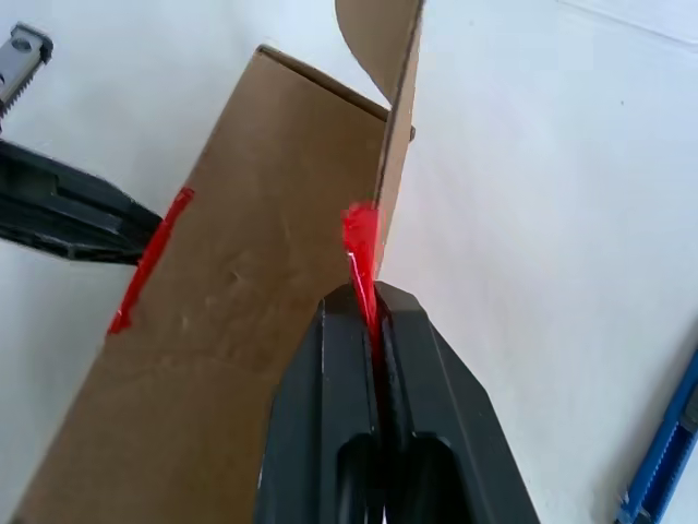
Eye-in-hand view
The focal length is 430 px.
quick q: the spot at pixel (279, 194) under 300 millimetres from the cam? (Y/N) Y
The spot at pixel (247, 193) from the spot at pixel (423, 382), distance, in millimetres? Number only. 97
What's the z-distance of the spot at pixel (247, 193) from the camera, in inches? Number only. 5.5
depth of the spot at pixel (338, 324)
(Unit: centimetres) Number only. 6.9
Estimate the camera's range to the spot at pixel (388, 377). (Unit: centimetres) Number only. 6.4
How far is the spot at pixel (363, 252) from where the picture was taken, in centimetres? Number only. 7.9
